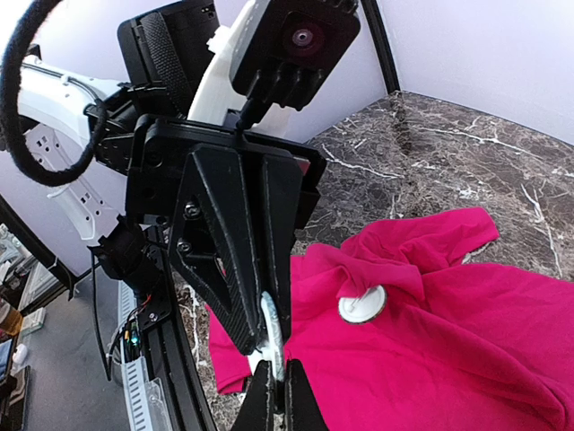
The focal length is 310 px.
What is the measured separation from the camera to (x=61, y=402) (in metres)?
0.376

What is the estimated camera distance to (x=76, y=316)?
1.788ft

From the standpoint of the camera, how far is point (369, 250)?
1.166 ft

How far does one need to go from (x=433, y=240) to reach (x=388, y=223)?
3.10 inches

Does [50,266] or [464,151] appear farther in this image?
[50,266]

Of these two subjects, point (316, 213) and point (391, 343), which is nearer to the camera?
point (391, 343)

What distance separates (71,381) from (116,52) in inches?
24.71

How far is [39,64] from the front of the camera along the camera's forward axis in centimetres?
24.7

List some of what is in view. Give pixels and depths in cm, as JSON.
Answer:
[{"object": "brooch", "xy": [270, 326], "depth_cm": 9.1}]

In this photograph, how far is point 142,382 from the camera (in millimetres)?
368

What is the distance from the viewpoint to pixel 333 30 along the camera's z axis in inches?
3.79

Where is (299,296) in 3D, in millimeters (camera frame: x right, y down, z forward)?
(21, 82, 305)

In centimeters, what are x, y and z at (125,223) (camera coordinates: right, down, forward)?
(-23.9, 1.1, 44.0)

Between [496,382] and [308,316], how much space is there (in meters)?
0.210

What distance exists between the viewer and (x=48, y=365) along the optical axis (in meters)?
0.460

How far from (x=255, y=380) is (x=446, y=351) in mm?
228

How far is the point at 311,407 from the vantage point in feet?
0.214

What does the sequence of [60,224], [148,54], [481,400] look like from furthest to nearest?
[60,224], [481,400], [148,54]
